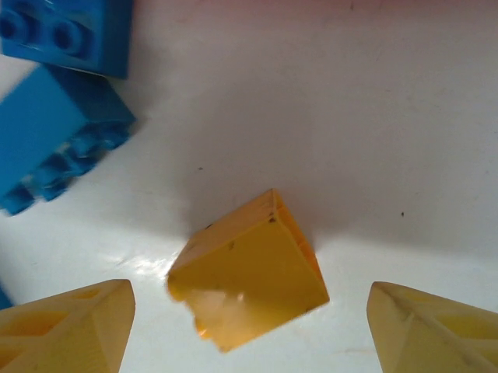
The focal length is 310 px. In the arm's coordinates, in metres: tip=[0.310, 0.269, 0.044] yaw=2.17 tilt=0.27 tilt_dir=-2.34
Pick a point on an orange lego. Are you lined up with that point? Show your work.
Orange lego: at (247, 272)
Going straight down, the gripper lands at: (251, 295)
Offset right in the image ≈ -0.001 m
Offset up in the image ≈ 0.011 m
Image right, in the arm's axes = (cos(yaw), sin(yaw)) = (cos(2.17), sin(2.17)) = (-0.564, 0.826)
Image up, in the arm's axes = (-sin(yaw), cos(yaw)) = (-0.826, -0.564)
Move = offset right · image right + offset up · image up = -0.001 · (-0.564, 0.826) + 0.011 · (-0.826, -0.564) = (-0.009, -0.007) m
Goal = tip + move = (0.310, 0.269) + (-0.009, -0.007) = (0.301, 0.262) m
Distance to move = √((-0.009)² + (-0.007)²) = 0.011 m
Lined up (within 0.02 m)? 0.011 < 0.02, so yes
